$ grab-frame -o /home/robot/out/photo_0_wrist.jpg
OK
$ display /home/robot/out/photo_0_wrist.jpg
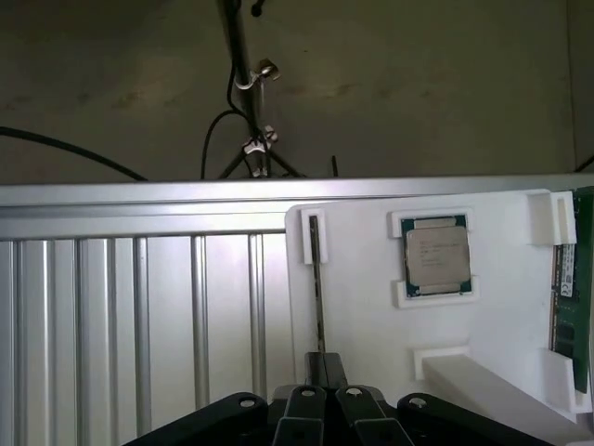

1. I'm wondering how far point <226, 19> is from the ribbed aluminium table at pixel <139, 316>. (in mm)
Just about 242 millimeters.
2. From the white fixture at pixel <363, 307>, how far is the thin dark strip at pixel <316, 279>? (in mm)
Looks like 40 millimeters.
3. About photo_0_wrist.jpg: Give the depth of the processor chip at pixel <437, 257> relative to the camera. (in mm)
239 millimeters, roughly.
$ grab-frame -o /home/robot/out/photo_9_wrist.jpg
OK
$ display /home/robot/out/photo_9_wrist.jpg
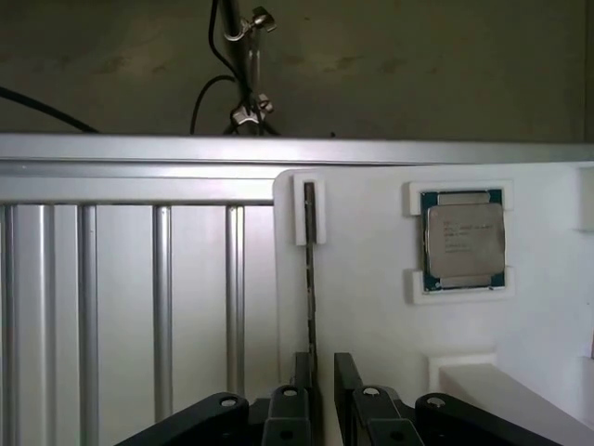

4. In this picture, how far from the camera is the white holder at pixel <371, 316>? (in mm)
About 199 millimeters from the camera.
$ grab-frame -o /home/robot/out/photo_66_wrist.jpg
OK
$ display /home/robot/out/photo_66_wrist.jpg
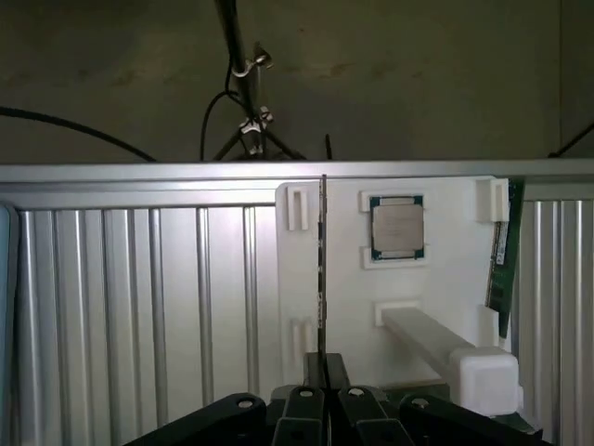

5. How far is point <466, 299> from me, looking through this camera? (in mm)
Somewhere near 316 millimeters.
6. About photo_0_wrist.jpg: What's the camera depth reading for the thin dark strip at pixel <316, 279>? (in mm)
The camera is 238 millimeters from the thin dark strip at pixel <316, 279>.
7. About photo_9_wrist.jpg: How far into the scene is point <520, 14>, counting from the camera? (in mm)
Somewhere near 1124 millimeters.
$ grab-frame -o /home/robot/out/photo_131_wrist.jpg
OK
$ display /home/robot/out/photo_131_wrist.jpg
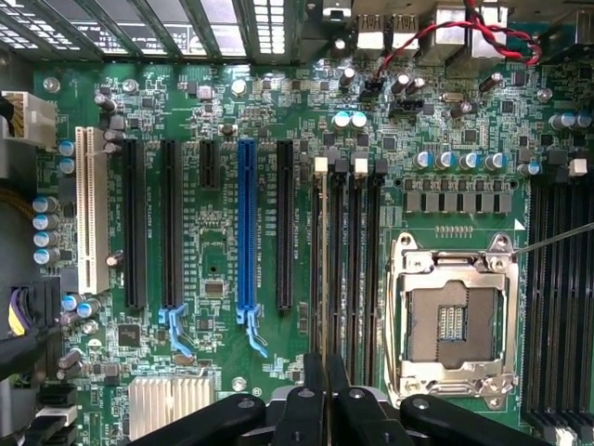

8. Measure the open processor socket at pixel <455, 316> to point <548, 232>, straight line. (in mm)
roughly 72 millimeters
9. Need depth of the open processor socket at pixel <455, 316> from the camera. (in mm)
210 millimeters, roughly.
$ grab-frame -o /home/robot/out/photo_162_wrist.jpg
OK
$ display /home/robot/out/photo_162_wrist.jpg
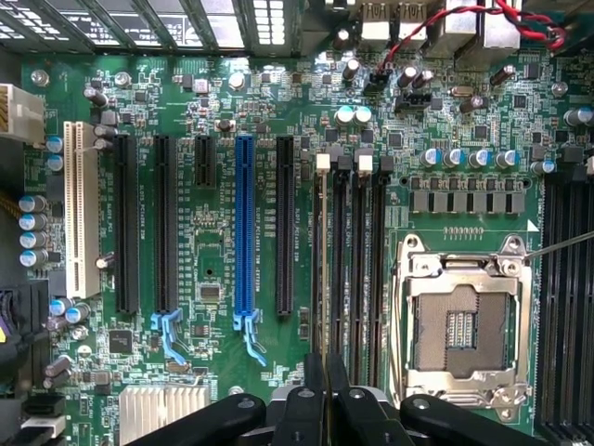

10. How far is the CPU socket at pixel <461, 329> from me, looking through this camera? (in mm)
I'd say 198 millimeters.
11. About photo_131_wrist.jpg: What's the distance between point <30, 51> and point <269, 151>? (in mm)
Best guess: 133 millimeters.
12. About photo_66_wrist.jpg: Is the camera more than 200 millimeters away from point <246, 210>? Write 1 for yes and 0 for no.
1
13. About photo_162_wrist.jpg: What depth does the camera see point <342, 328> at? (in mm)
Depth: 197 millimeters.
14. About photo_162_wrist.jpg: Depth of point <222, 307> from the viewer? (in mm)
Roughly 197 millimeters.
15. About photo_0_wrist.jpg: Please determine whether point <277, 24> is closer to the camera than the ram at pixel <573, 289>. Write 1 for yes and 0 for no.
0
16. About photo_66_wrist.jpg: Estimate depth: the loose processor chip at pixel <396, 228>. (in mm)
About 296 millimeters.
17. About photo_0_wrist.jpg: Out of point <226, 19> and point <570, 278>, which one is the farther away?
That would be point <226, 19>.
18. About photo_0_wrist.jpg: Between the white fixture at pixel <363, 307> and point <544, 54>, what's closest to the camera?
The white fixture at pixel <363, 307> is nearer the lens.
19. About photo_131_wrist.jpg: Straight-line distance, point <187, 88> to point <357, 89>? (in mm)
Approximately 95 millimeters.
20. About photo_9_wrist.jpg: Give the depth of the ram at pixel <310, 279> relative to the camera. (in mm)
Somewhere near 190 millimeters.
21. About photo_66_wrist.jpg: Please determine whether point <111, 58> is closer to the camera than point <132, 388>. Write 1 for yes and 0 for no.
0
